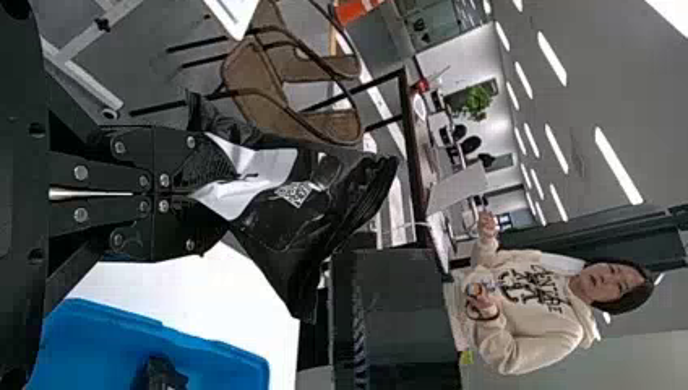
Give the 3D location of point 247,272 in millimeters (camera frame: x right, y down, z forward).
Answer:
(-184, 149, 665)

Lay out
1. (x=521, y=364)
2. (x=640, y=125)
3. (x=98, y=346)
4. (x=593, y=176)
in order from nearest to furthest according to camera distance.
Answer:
(x=98, y=346)
(x=521, y=364)
(x=640, y=125)
(x=593, y=176)

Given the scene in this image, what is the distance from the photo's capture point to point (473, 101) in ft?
29.980

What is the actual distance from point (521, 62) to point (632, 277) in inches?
317.47

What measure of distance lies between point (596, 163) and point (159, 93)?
5930 mm

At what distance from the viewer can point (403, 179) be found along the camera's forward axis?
18.002ft

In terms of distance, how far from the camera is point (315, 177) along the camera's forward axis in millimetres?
214

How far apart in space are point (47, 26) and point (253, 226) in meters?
1.531

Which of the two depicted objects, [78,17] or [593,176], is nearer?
[78,17]

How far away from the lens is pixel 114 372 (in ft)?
1.353

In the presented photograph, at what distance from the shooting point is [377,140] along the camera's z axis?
4.866 meters

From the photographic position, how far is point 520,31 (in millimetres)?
7330

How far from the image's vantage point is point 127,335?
0.382 meters

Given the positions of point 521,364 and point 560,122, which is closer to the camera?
point 521,364

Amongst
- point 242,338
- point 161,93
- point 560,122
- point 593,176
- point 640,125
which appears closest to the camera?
point 242,338

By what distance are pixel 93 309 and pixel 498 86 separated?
10.724 metres

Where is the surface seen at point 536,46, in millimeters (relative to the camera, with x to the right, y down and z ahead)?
(3620, -2783, 6570)

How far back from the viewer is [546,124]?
7.405 meters

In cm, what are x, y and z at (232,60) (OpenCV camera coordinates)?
(-44.6, -53.2, 140.0)

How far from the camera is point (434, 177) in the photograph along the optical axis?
1750 mm

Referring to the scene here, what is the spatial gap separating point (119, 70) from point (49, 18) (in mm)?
254

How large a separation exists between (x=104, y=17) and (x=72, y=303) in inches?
39.71

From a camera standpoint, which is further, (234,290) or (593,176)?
(593,176)
